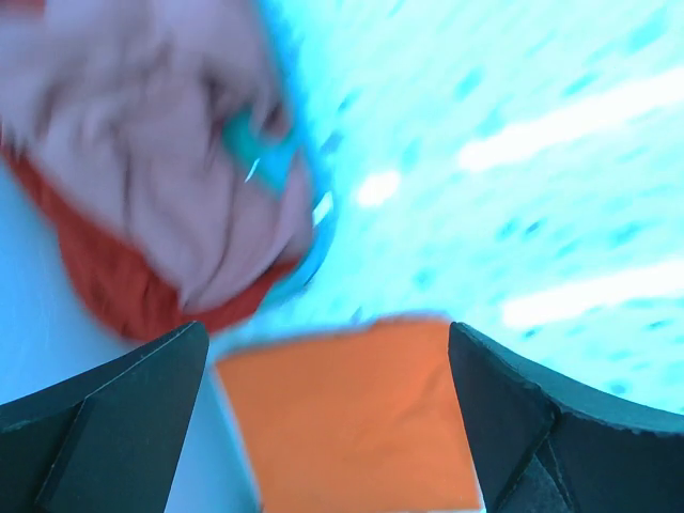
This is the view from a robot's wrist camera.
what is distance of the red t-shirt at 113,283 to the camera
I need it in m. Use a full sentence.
The image puts the red t-shirt at 113,283 at a depth of 0.356 m.
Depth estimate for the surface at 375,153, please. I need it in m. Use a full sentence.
The camera sees the surface at 375,153 at a depth of 0.391 m.
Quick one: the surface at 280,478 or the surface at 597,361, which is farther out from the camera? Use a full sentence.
From the camera's viewpoint, the farther of the surface at 597,361 and the surface at 280,478 is the surface at 280,478.
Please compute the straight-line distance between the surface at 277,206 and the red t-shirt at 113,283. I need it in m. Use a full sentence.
The surface at 277,206 and the red t-shirt at 113,283 are 0.155 m apart.
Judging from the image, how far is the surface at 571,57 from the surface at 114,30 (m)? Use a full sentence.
distance from the surface at 571,57 to the surface at 114,30 is roughly 0.361 m
